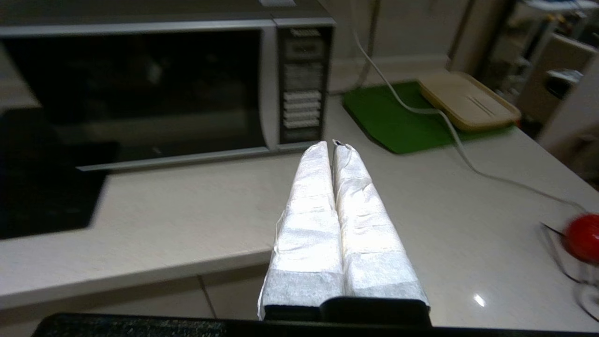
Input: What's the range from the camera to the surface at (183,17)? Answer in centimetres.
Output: 45.4
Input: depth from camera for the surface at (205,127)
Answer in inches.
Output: 22.5
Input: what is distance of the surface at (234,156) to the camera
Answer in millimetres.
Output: 632
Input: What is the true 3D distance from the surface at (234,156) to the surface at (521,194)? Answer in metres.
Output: 0.595
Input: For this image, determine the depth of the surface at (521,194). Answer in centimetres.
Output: 60.3
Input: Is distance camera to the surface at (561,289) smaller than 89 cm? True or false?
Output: True.
